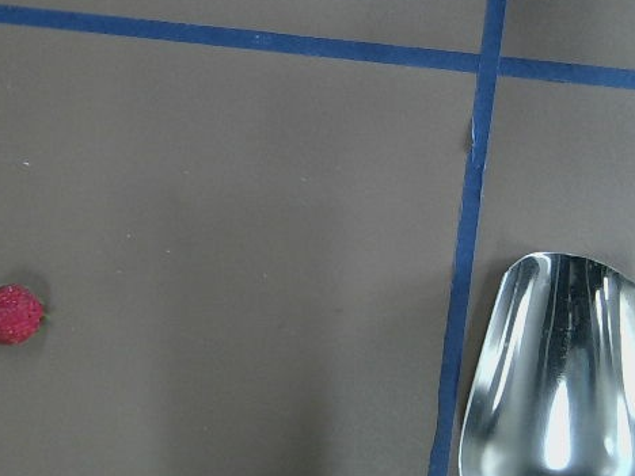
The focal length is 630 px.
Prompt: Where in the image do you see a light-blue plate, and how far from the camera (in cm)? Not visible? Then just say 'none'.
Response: none

